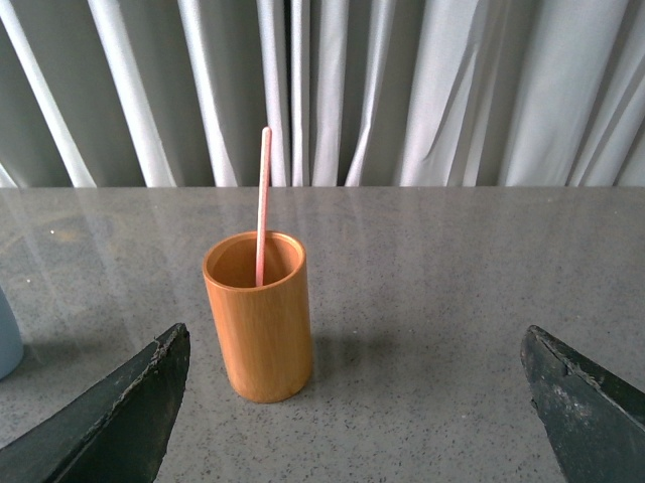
**Tell me the distance between the camera and the point at (423, 77). In m, please.**
0.601 meters

**i need the depth for the point at (337, 112)
In m, please.**
0.626 meters

**Which is more close to camera, the point at (462, 195) or the point at (344, 384)?**
The point at (344, 384)

**Which one is closer up, the point at (54, 29) or the point at (244, 318)?**
The point at (244, 318)

**Find the distance between the point at (147, 255) and the camera. In m, please.**
0.547 meters

**What's the 3D distance the point at (423, 77) to the point at (54, 29), in m?**
0.561 meters

